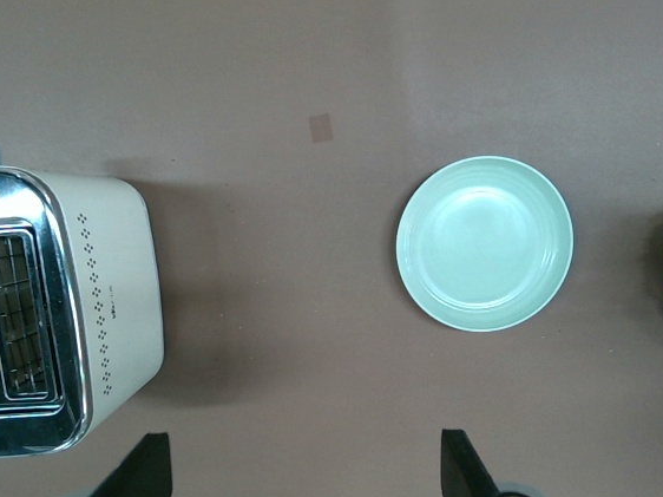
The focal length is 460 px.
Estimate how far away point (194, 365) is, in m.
0.57
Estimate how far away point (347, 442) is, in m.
0.58
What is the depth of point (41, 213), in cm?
36.1
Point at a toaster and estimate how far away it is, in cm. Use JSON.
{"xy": [59, 325], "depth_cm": 37.5}
